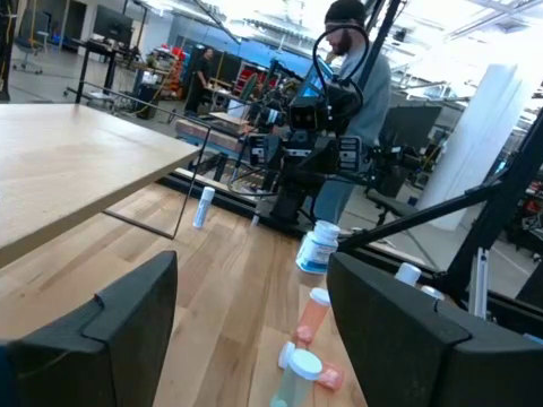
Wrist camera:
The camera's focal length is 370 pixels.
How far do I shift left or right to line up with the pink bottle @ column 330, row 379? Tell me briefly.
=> 93 mm right or so.
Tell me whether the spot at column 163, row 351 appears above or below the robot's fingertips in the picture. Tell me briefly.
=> In the picture, the spot at column 163, row 351 is below the robot's fingertips.
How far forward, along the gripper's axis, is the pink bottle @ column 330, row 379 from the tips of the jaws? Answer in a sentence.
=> It's 188 mm.
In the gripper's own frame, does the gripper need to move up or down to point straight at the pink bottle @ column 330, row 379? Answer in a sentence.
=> The gripper should go down.
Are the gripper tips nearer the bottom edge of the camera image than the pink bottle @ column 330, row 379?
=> No.
